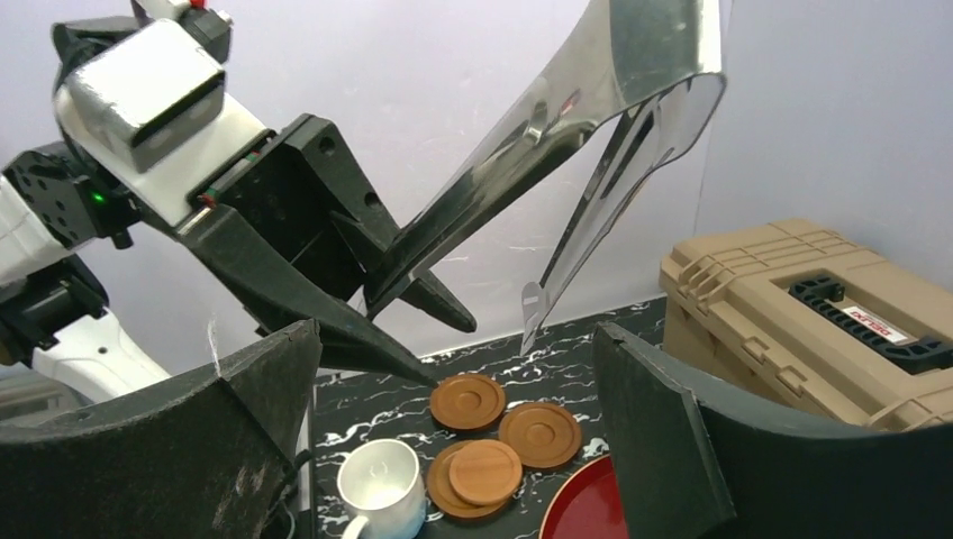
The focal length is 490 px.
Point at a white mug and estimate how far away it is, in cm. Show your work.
Position in the image: (382, 485)
Edges: (337, 489), (425, 489)
Span in pixels = 425 - 337 = 88 px
Physical span: about 9.2 cm
Distance = focal length * physical span / span in pixels = 490 * 9.2 / 88 = 51.2 cm
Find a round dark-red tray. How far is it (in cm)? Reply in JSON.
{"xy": [579, 505], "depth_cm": 56.0}
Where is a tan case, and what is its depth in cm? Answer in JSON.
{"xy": [820, 314], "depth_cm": 49.8}
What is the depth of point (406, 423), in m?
0.691
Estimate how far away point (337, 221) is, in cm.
23.8
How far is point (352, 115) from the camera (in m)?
0.644
